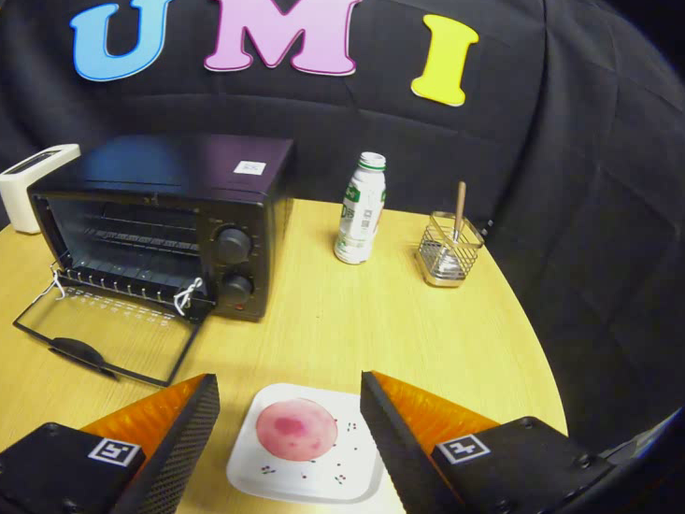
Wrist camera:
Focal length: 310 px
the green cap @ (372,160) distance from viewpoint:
42.8 centimeters.
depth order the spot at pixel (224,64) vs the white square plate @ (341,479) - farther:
The spot at pixel (224,64).
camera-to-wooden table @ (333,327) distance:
39.0 centimeters.
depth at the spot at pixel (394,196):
86.6 centimeters.
